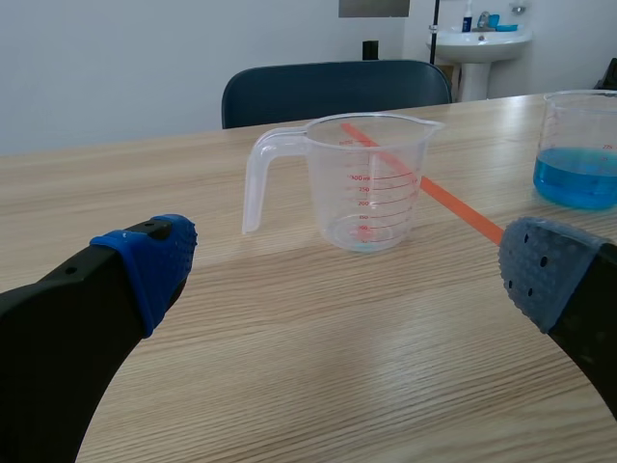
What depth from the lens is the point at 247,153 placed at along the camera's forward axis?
20.12 inches

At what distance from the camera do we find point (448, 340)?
21.3 centimetres

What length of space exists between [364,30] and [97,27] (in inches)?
53.40

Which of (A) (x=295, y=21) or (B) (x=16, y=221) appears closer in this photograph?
(B) (x=16, y=221)

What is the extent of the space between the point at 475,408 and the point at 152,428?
0.493ft

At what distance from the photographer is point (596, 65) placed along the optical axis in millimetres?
2169

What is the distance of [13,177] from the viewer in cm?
47.5

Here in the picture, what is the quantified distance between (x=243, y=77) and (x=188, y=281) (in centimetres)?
53.7

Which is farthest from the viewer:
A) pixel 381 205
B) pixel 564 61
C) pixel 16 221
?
pixel 564 61

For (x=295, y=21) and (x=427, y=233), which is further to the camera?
(x=295, y=21)

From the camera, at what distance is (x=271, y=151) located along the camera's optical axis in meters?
0.27

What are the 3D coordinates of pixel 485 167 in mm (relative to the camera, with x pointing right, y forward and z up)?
(197, 429, 81)

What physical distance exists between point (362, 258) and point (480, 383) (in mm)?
122

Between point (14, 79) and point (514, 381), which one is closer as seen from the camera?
point (514, 381)

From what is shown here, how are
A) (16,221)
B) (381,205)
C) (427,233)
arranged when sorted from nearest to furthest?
(381,205)
(427,233)
(16,221)

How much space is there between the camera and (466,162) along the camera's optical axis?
1.457 ft

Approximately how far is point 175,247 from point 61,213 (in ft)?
1.15

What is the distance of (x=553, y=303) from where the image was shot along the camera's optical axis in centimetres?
9.2

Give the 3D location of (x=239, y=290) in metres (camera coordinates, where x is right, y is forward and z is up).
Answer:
(-0.049, 0.259, -0.036)

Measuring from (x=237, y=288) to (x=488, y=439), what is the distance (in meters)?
0.17

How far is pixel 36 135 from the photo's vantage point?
1.17m

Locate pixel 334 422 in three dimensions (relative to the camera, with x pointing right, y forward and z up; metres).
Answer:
(0.010, 0.173, -0.084)

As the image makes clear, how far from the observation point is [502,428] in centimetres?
16.6
